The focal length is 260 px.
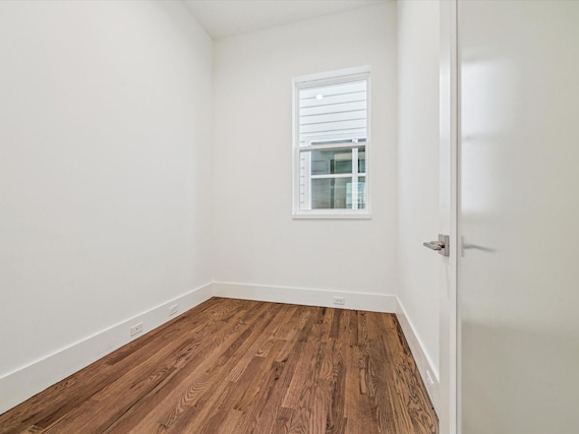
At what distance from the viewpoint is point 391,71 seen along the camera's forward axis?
8.65 ft

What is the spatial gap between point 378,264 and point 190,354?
6.23 feet

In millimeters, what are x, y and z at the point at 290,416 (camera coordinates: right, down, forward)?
(5, 957, 1226)

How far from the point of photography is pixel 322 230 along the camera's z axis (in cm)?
285

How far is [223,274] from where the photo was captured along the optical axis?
3.12 meters

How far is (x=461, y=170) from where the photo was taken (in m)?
0.78

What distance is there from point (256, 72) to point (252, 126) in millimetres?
638

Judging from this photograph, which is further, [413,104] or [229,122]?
[229,122]

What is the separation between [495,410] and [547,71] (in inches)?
28.3

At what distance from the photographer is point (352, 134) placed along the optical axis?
113 inches

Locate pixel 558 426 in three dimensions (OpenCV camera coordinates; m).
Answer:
(0.44, 0.35, 0.43)

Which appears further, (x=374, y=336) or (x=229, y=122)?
(x=229, y=122)

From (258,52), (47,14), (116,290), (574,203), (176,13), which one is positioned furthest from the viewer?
(258,52)

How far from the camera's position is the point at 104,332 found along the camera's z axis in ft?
5.85

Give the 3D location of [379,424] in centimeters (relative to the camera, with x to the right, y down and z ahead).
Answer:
(41, 96, 119)

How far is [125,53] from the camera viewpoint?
200 cm

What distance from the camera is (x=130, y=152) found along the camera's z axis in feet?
6.72

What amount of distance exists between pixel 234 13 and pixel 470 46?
2.92 meters

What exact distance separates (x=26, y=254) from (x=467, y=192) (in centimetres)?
207

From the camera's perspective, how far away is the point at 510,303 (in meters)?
0.56

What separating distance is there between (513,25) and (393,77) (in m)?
2.39

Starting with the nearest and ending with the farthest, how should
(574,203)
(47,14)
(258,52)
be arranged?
(574,203) → (47,14) → (258,52)

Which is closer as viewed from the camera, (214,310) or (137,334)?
(137,334)
